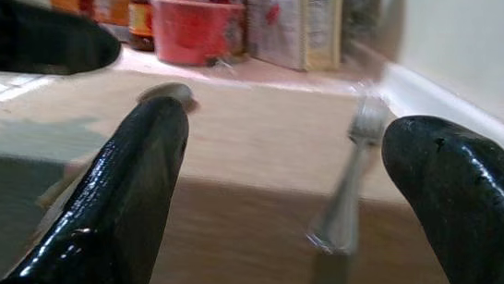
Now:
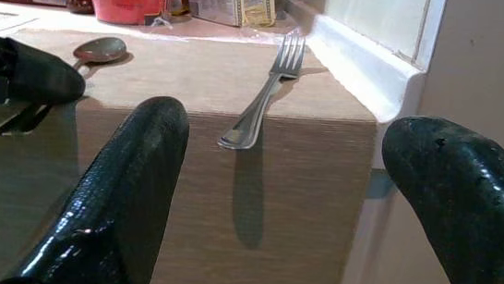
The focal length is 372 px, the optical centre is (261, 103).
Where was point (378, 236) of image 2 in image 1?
out of view
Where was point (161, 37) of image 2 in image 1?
[223, 82]
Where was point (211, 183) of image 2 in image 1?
[286, 270]
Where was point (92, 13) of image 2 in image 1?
[153, 51]
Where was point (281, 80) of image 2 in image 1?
[365, 146]
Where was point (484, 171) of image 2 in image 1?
on the gripper
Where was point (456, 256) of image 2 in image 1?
on the gripper
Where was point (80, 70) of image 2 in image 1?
hidden
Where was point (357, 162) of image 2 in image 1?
hidden
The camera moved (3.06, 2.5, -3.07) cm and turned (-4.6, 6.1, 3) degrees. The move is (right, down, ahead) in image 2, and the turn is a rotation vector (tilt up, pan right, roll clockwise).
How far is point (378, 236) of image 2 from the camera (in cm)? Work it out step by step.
In image 1: out of view, so can't triangulate
Depth by eye ≈ 29.3 cm
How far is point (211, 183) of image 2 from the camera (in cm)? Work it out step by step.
In image 1: (286, 270)
Lens distortion: small
With the camera's turn undone = (286, 270) rotated by (4.6, -6.1, -3) degrees = (254, 234)
Disparity in y = 234 - 183 = 51 px
Pixels from centre = 234 - 103 = 131 px
Depth = (focal length · move down - pixels from centre · move ahead) / disparity = (372 · 2.5 - 131 · (-3.07)) / 51 = (930 - (-402.17)) / 51 = 1332.17 / 51 = 26.1 cm
